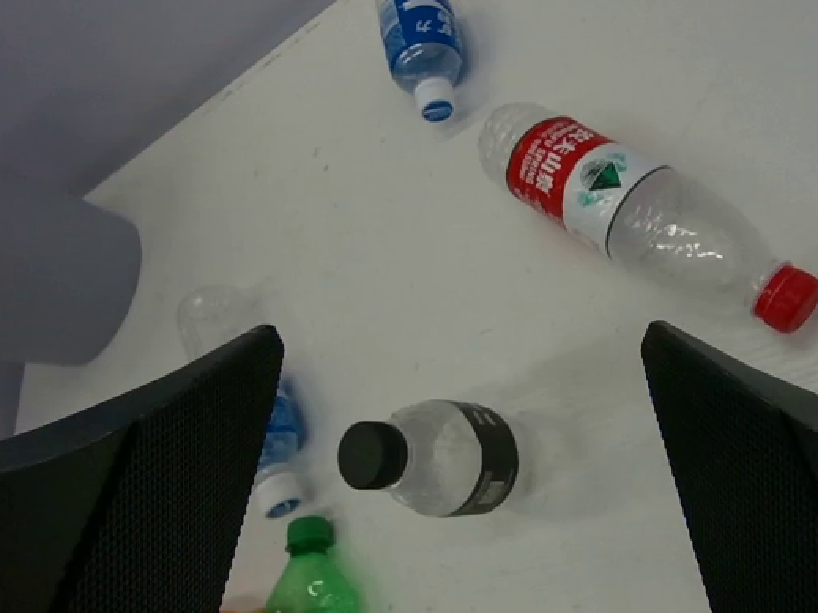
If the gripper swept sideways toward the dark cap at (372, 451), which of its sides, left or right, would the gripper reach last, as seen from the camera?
Left.
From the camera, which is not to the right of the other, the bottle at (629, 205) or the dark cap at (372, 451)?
The dark cap.
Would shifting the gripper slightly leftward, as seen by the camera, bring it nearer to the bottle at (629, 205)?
No.
